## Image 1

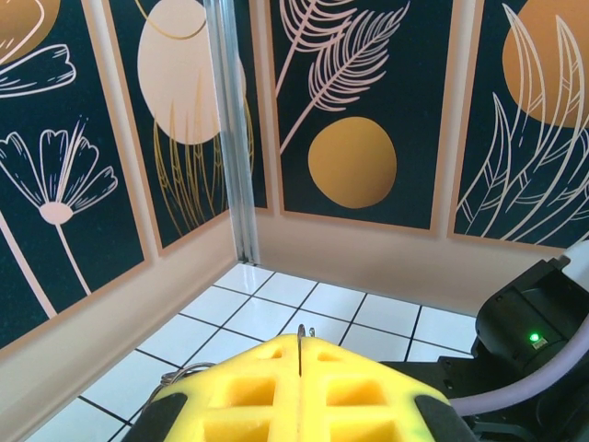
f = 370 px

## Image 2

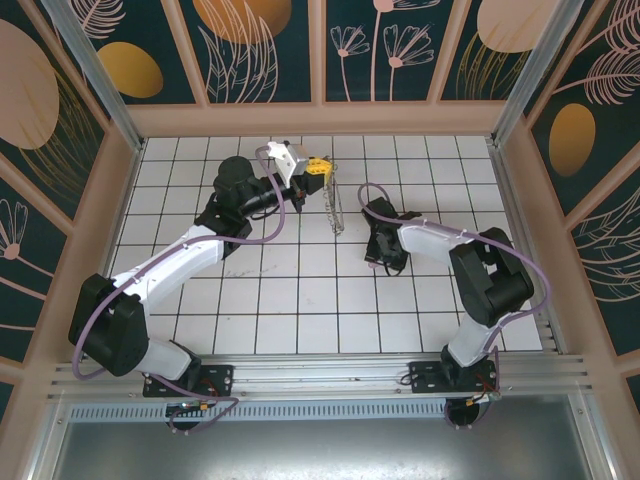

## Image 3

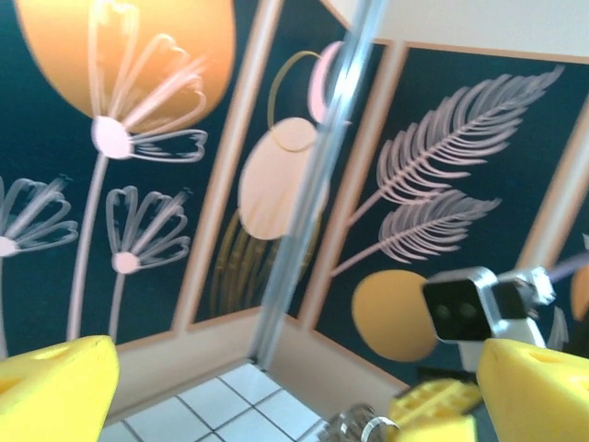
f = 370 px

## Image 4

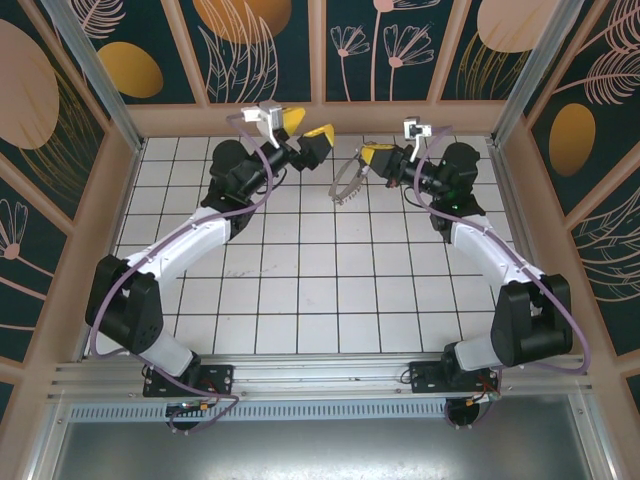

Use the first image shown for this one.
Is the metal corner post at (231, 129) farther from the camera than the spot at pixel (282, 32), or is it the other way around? The metal corner post at (231, 129).
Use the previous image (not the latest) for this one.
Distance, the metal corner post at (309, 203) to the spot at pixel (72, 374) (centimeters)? 72.3 centimeters.
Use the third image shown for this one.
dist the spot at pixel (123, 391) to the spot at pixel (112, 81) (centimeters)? 46.2 centimeters.
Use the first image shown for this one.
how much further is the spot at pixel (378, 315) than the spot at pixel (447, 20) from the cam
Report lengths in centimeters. 9.0 centimeters.
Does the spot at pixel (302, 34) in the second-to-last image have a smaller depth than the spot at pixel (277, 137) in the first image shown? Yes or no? Yes.
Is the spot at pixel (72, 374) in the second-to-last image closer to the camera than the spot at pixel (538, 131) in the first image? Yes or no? Yes.
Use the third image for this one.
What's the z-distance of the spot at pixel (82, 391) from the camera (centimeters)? 8.0 centimeters.
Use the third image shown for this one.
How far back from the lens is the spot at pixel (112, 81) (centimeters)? 40.1 centimeters.
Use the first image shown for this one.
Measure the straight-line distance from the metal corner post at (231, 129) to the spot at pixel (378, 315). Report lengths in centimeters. 47.1 centimeters.
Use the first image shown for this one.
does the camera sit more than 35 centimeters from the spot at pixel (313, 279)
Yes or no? Yes.
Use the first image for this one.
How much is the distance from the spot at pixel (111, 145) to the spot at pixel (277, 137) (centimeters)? 32.5 centimeters.
